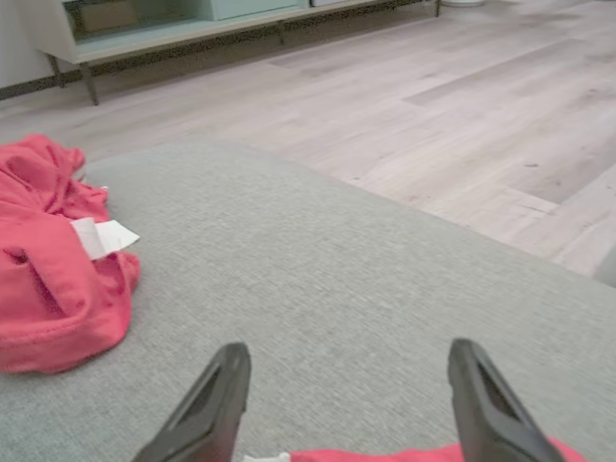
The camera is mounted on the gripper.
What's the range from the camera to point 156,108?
179.3 cm
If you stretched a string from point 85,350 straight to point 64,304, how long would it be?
2.5 cm
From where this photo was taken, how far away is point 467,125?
150.4 cm
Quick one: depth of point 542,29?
249.1 cm
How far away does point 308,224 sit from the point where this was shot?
35.4 cm
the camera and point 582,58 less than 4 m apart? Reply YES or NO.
YES
